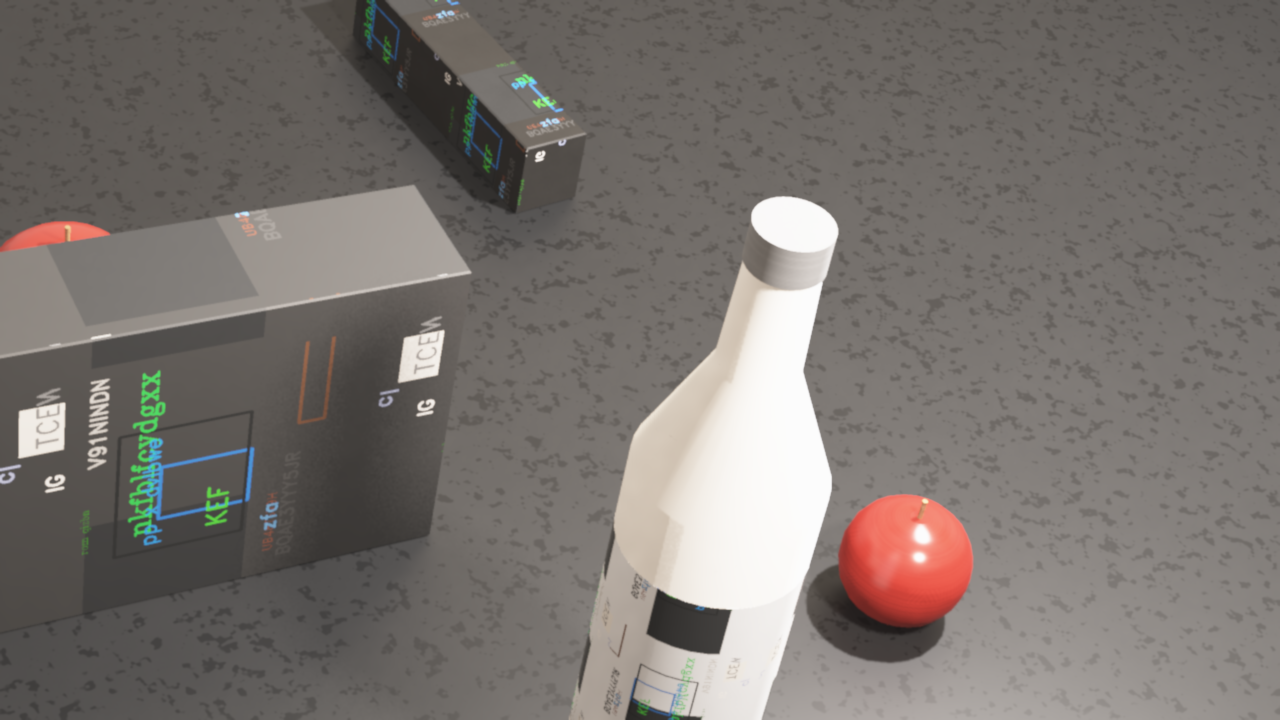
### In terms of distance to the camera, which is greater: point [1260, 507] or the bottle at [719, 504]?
Point [1260, 507].

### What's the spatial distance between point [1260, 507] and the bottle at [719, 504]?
That's roughly 0.45 metres.

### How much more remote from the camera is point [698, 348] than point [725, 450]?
by 0.38 metres

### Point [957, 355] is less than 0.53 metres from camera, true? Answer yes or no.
No.

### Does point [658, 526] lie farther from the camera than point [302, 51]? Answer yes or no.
No.

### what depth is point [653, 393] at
The depth is 1.25 metres.

